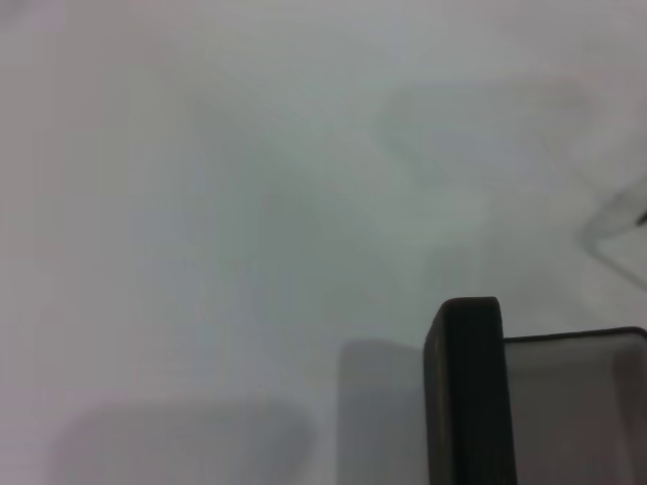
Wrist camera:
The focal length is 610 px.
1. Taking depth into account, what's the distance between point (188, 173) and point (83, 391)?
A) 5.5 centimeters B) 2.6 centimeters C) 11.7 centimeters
C) 11.7 centimeters
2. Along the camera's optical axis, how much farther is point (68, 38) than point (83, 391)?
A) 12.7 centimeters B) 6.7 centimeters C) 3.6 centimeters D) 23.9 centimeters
B) 6.7 centimeters
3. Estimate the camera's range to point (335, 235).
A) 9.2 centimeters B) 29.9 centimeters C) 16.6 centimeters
B) 29.9 centimeters
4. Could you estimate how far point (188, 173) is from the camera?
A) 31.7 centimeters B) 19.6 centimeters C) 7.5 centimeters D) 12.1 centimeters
A) 31.7 centimeters
